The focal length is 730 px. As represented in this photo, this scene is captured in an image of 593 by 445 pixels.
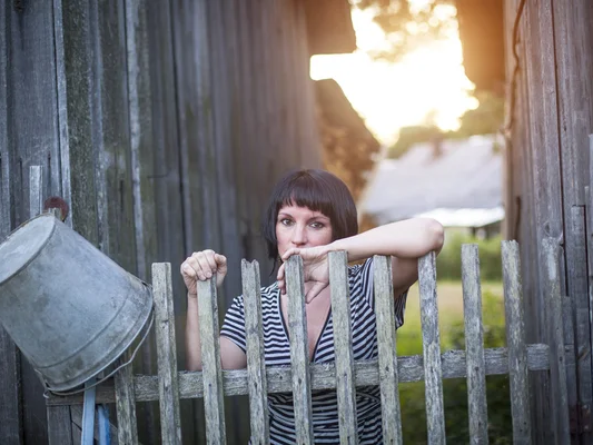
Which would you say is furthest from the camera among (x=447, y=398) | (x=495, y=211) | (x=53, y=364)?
(x=495, y=211)

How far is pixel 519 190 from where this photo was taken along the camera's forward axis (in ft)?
21.1

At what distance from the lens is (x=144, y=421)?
380 cm

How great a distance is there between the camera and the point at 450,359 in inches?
104

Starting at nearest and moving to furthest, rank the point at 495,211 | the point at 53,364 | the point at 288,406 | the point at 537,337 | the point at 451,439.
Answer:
the point at 53,364
the point at 288,406
the point at 537,337
the point at 451,439
the point at 495,211

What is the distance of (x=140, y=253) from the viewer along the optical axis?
12.7ft

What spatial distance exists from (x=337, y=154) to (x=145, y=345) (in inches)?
373

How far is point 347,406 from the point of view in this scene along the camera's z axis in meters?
2.58

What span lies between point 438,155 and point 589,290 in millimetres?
37883

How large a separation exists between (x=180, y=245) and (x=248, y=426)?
1.65 metres

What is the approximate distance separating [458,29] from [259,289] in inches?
226

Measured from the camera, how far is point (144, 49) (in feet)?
13.3

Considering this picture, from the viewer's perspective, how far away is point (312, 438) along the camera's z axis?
2594mm

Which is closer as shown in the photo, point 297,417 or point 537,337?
point 297,417

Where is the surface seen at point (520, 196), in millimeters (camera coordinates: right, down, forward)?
(1927, -225, 6252)

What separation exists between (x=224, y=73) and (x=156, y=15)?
100 cm

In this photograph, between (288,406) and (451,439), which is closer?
(288,406)

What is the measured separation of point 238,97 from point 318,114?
482 cm

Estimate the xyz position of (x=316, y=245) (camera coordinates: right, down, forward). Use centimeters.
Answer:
(8, 9, 297)

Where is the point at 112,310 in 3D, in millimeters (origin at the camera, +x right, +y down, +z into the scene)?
(-605, 291, 2388)

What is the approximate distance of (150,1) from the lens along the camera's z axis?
424 cm

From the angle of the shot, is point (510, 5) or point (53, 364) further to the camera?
point (510, 5)

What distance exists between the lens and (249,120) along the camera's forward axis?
5754 mm
